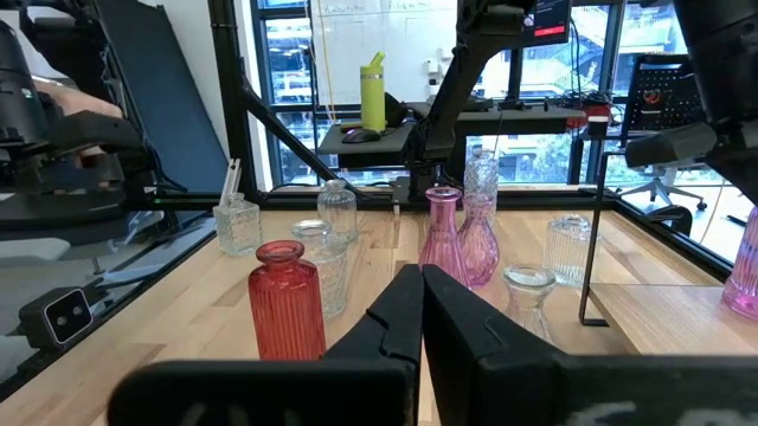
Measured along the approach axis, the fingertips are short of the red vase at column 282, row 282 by 14.3 cm.
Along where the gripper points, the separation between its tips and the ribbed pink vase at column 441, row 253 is 25.0 cm.
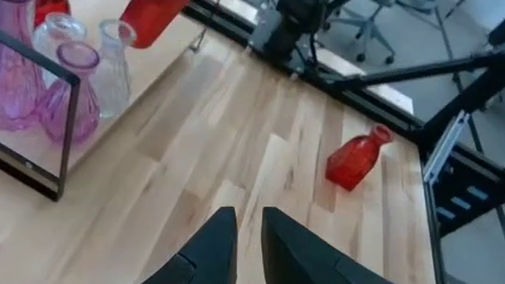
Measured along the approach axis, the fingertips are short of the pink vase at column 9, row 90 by 26.5 cm.
